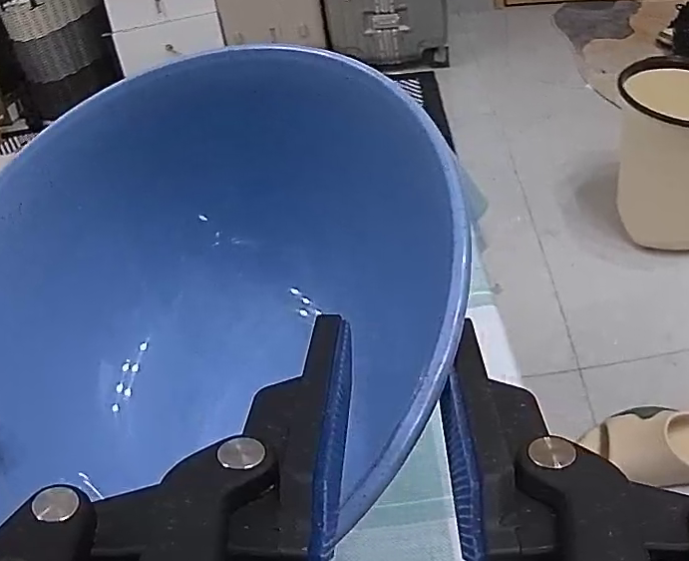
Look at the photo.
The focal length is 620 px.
**Question:** What depth would a depth sensor at the camera report for the surface at [508, 510]? In cm, please. Just the number.
**Answer:** 8.3

**Question:** Is the beige bin at less than 200 cm from the camera?
**Answer:** Yes.

**Question:** If I'm looking through this camera, how far away is the surface at [630, 369]? In cm, please. Just the number.
**Answer:** 99.0

